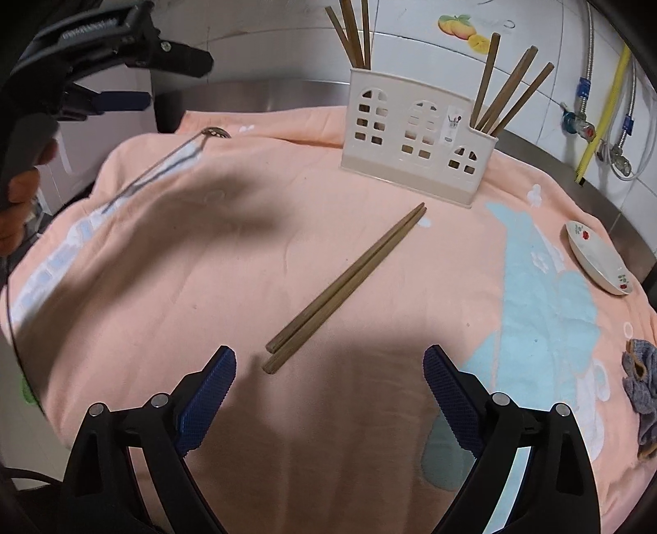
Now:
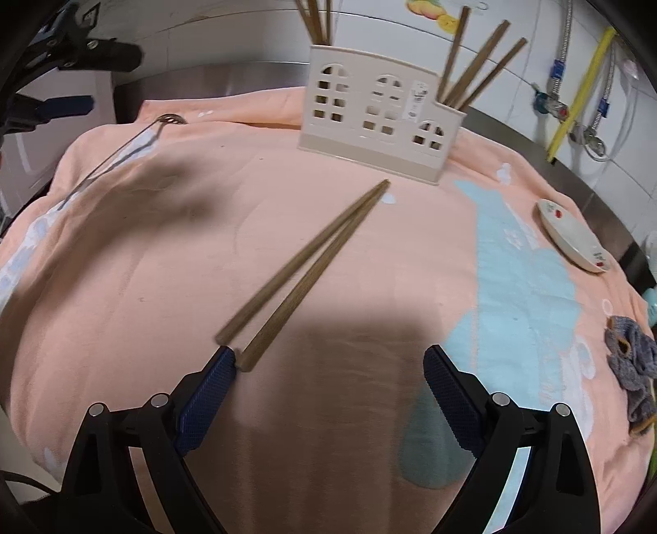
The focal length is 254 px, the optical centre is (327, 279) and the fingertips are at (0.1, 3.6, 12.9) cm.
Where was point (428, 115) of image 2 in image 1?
[462, 140]
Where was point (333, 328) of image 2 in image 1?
[367, 343]
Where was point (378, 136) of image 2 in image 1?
[415, 160]
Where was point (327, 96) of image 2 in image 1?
[368, 119]
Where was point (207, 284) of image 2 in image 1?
[259, 297]
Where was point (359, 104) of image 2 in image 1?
[397, 128]
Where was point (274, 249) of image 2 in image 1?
[321, 268]
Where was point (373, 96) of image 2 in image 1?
[411, 120]
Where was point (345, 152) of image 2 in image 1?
[385, 173]
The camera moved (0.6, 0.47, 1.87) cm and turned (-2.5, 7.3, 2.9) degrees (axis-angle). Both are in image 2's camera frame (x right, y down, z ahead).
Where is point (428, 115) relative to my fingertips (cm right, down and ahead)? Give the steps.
Match in image 1: (462, 140)
Lens distortion: too large to triangulate
Depth by eye ~ 22.5 cm
Right of the camera ~ 11.4 cm
Down from the camera ~ -18.5 cm
From the fingertips = (right, down, depth) - fingertips = (11.4, -18.5, 22.5) - (0.1, 3.6, 12.9) = (11.3, -22.1, 9.6) cm
Between the fingers? no
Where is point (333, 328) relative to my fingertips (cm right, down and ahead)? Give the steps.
Match in image 1: (367, 343)
Lens distortion: small
With the camera's turn undone = (367, 343) rotated by (2.5, -7.3, -2.9) degrees = (337, 329)
Disparity in x = 337 - 333 = 4 px, too small to triangulate
Depth by eye ~ 13.9 cm
Right of the camera = (x - centre x) * depth / focal length = (333 - 327) * 13.9 / 254 = 0.3 cm
Down from the camera = (y - centre y) * depth / focal length = (328 - 279) * 13.9 / 254 = 2.7 cm
From the fingertips = (right, down, depth) - fingertips = (0.3, 2.7, 13.9) - (0.1, 3.6, 12.9) = (0.2, -0.9, 1.0) cm
Between the fingers? maybe
